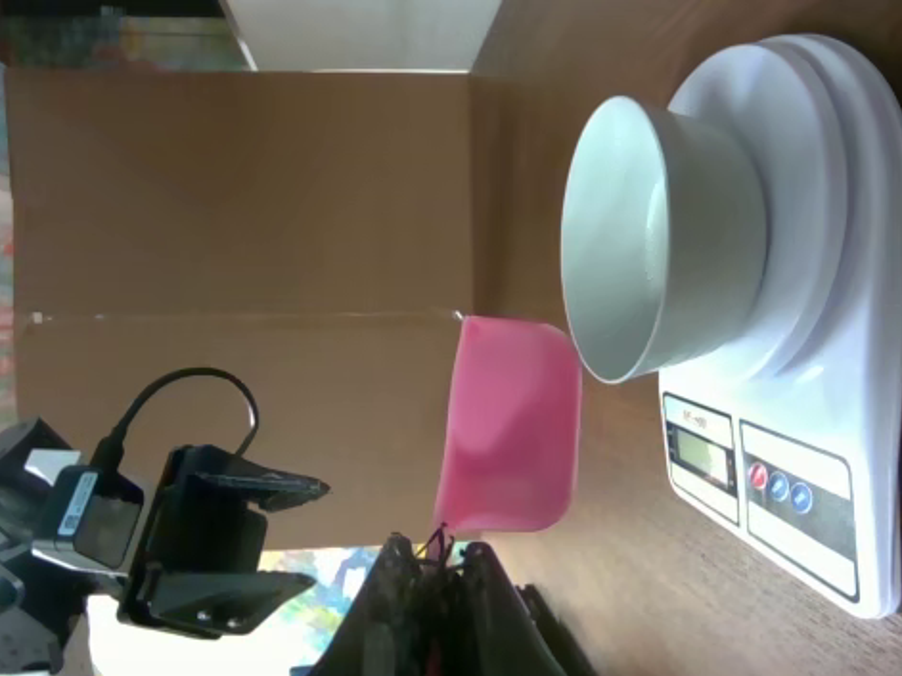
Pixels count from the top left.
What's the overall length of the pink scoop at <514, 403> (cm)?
About 3.8 centimetres.
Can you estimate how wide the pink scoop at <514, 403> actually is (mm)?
About 23 millimetres.
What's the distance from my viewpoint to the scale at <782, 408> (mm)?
About 251 millimetres.
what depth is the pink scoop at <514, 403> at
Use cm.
About 11.0 centimetres.
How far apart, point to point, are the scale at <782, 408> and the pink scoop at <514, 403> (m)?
About 0.189 metres.
